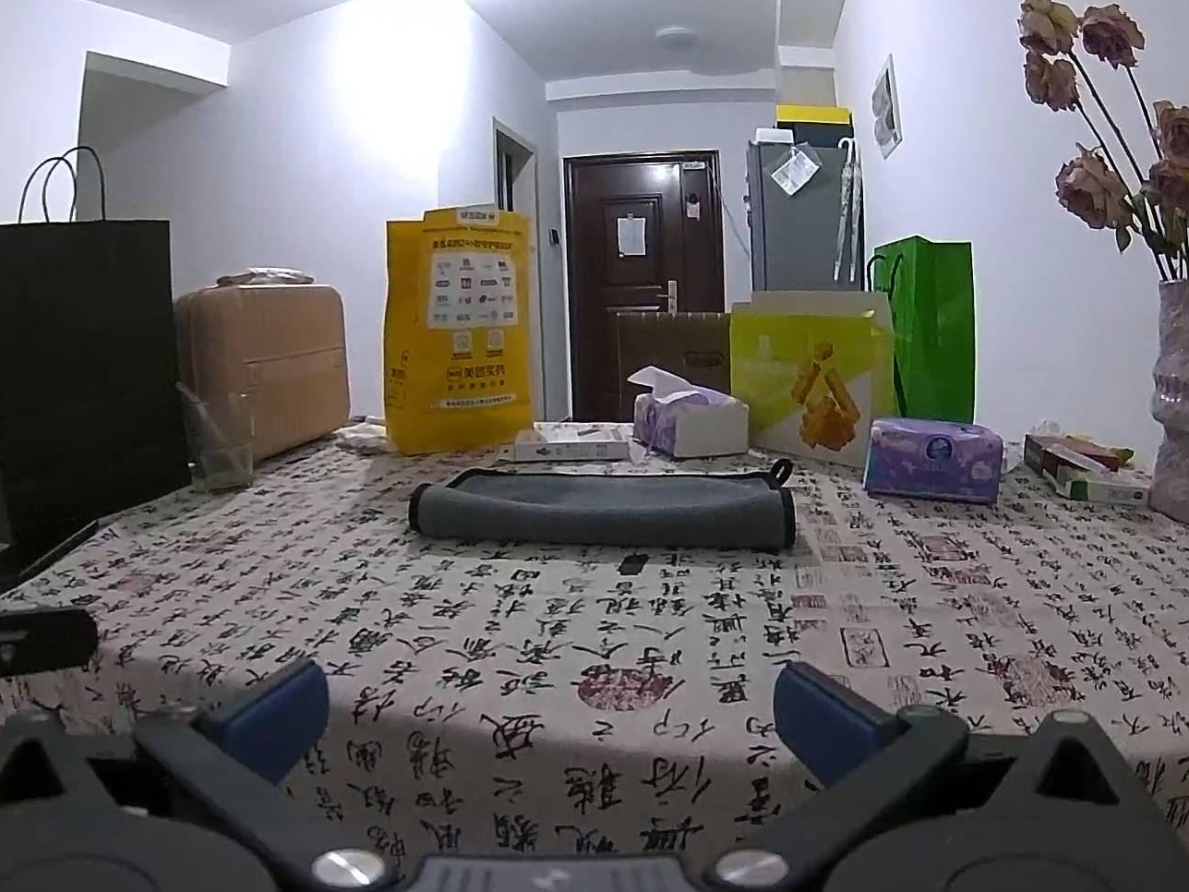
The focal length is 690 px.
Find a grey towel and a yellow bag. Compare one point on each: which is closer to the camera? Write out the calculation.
Grey towel: at (508, 508), depth ≈ 51.5 cm
Yellow bag: at (457, 332), depth ≈ 81.3 cm
Compare the depths: 51.5 < 81.3
Answer: grey towel
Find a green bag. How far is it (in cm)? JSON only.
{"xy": [923, 279], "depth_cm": 68.0}
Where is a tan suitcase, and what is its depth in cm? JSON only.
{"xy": [272, 345], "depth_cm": 83.2}
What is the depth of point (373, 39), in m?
2.830
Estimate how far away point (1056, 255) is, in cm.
94.5
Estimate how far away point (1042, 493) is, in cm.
58.6
